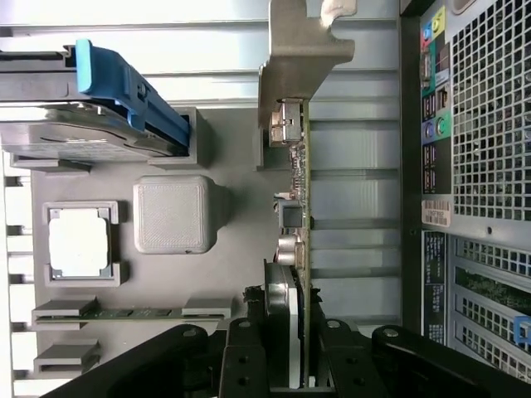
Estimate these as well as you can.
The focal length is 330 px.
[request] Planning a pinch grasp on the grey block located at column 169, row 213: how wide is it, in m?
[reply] 0.029 m.
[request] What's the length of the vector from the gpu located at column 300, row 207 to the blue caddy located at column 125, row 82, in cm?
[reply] 7.9 cm.
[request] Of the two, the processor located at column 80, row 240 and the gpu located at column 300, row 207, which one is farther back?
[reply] The processor.
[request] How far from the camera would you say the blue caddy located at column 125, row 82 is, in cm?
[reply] 11.2 cm.
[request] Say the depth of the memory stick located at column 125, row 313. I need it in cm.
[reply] 24.3 cm.
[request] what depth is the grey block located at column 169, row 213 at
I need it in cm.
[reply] 11.7 cm.
